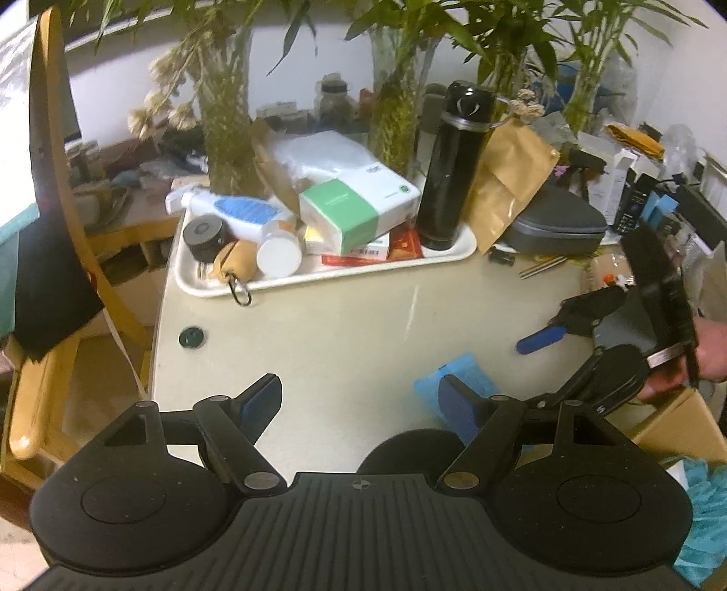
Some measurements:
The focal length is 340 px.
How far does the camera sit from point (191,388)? approximately 31.2 centimeters
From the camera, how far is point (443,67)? approximately 82.2 centimeters
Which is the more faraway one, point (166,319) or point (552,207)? point (552,207)
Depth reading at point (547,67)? approximately 45.7 centimeters
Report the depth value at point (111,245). approximately 62.2 centimeters
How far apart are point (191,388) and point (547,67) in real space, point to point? approximately 78.1 centimeters
